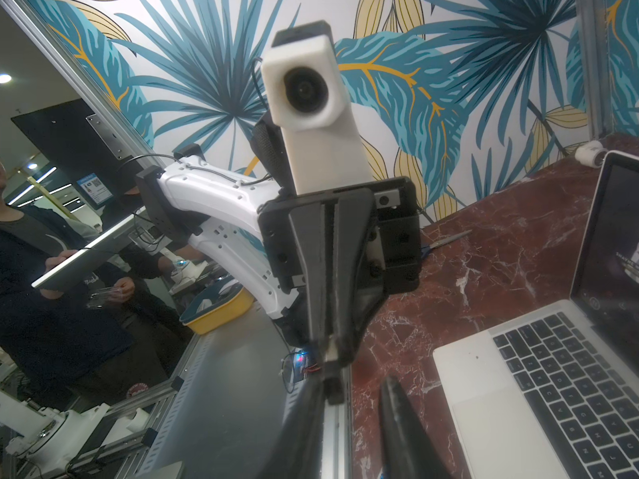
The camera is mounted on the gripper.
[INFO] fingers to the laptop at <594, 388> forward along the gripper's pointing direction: 14.2 cm
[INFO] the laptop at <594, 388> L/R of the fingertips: Right
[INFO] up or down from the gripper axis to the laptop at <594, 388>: Down
